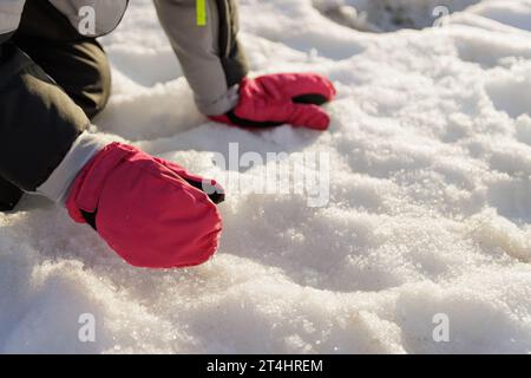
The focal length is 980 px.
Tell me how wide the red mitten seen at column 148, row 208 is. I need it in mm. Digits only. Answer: 111
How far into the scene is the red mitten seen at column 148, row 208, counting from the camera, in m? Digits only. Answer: 1.013
